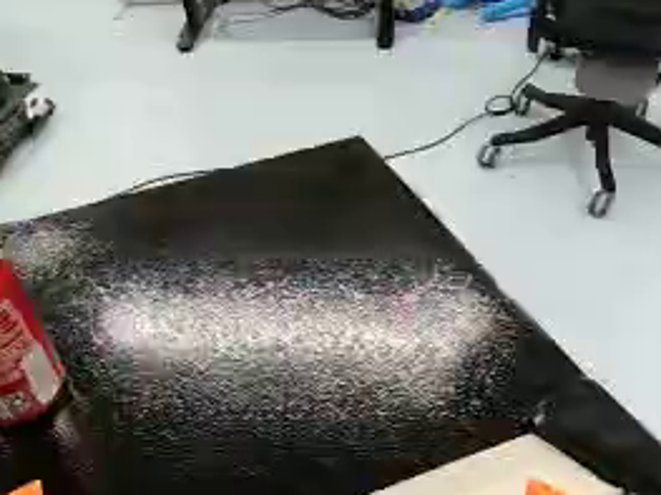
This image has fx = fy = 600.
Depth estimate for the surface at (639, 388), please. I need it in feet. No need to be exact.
The surface at (639, 388) sits about 5 feet away.
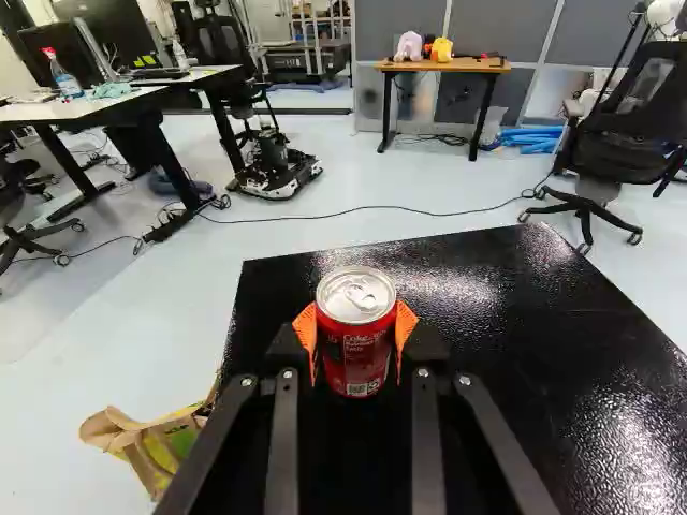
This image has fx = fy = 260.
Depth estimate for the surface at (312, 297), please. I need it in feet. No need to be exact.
The surface at (312, 297) sits about 1 foot away.
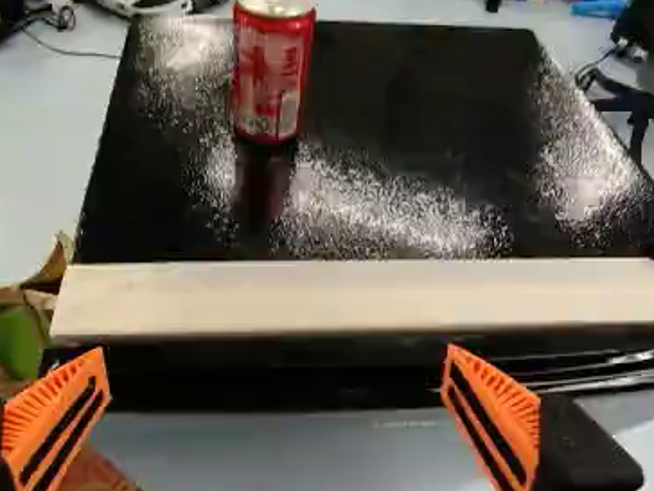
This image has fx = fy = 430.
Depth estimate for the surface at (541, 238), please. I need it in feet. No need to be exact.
The surface at (541, 238) sits about 1 foot away.
